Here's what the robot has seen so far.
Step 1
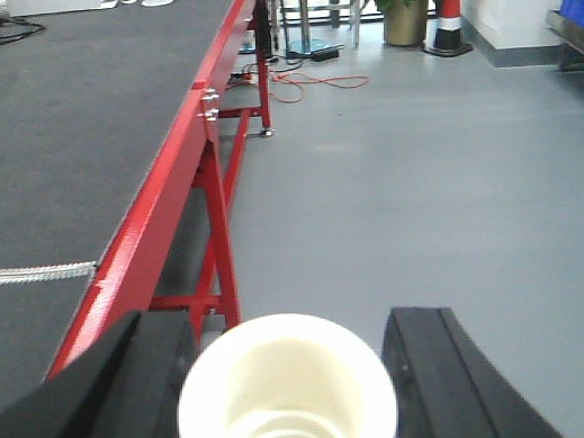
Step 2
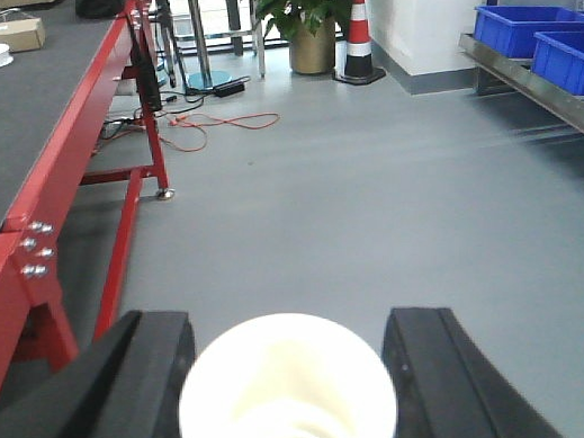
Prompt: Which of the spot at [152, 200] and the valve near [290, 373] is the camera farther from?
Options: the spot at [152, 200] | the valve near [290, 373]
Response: the spot at [152, 200]

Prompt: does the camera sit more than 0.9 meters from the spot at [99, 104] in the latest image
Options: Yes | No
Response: Yes

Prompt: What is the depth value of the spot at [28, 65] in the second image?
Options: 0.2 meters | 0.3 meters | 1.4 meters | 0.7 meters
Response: 1.4 meters

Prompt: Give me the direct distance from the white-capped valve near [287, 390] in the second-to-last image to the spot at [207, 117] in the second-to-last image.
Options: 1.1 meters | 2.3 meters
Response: 1.1 meters

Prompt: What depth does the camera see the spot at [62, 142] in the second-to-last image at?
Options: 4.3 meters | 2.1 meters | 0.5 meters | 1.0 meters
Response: 1.0 meters

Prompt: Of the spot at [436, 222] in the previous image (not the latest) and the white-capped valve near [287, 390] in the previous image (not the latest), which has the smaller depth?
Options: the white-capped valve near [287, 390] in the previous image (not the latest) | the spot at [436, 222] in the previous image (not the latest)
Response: the white-capped valve near [287, 390] in the previous image (not the latest)

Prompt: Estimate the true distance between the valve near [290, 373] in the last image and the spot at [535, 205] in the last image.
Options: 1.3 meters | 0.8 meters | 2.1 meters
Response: 2.1 meters

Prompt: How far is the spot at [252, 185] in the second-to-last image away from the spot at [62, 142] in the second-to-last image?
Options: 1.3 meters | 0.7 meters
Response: 1.3 meters

